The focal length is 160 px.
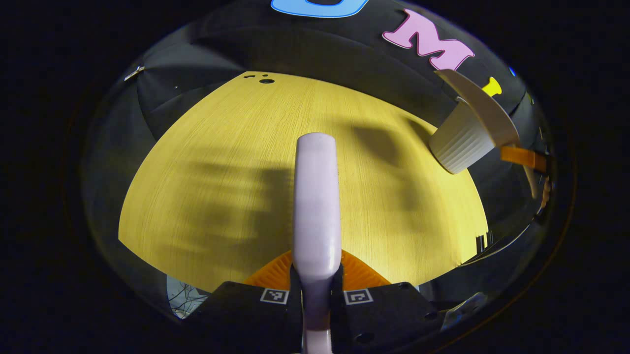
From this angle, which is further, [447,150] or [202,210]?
[447,150]

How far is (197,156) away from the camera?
0.711 ft

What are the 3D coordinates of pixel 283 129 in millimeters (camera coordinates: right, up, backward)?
(-64, 115, -299)

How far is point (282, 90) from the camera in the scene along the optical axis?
15.74 inches

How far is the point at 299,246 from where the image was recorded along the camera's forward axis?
99 millimetres

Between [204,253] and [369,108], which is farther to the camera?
[369,108]

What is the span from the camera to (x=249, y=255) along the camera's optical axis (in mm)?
163

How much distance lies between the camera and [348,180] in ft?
0.873

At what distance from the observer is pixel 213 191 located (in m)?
0.196

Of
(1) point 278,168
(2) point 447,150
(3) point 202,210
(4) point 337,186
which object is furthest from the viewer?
(2) point 447,150

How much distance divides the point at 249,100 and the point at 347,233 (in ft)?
1.342

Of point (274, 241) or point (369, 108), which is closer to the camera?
point (274, 241)

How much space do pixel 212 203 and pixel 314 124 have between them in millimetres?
271

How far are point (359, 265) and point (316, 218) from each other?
5.4 cm

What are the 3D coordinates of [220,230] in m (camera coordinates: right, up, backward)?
(-0.124, -0.075, -0.169)

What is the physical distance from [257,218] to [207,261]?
101 millimetres

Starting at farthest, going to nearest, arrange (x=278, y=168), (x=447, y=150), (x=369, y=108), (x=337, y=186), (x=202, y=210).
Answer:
(x=369, y=108) → (x=447, y=150) → (x=278, y=168) → (x=202, y=210) → (x=337, y=186)

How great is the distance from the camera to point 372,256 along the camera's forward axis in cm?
19.8

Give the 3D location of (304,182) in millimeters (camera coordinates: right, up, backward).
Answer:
(-8, -2, -119)

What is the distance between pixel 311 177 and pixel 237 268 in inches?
6.26

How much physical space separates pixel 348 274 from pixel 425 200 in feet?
0.991

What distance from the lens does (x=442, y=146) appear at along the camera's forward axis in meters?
0.372

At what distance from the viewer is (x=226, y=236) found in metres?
0.167
